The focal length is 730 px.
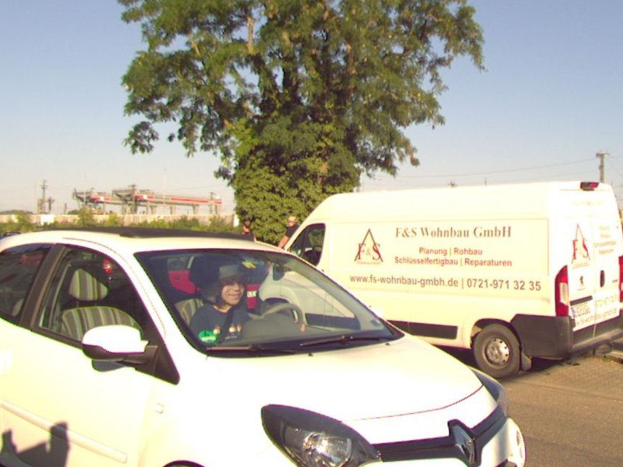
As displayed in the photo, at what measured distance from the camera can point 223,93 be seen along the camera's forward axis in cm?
2236

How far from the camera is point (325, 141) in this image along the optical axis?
21061mm

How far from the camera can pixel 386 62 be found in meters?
21.2

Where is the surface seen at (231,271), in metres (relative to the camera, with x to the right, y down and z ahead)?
(-0.46, 0.21, 4.30)

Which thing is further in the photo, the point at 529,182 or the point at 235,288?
the point at 529,182

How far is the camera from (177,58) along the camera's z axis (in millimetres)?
21553

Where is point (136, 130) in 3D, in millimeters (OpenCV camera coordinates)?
(-5251, -3041, 22316)

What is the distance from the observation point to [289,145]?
68.7 ft

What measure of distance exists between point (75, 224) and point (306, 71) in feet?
56.0

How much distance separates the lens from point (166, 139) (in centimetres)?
2451

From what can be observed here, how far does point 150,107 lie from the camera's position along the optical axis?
75.0ft

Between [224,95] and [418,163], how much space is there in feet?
20.6

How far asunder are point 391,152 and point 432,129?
141 centimetres

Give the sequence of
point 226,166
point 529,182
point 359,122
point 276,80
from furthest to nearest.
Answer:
1. point 226,166
2. point 276,80
3. point 359,122
4. point 529,182

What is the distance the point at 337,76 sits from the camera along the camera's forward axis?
20.7m

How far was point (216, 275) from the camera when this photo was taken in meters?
4.24

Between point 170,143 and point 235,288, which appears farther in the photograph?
point 170,143

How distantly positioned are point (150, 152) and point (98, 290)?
1906cm

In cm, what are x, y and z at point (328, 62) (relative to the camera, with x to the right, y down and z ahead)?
(50, -479, 2075)

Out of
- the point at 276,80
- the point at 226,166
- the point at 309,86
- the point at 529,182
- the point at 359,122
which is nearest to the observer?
the point at 529,182

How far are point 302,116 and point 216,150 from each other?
4.25 meters

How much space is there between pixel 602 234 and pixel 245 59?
13.8m
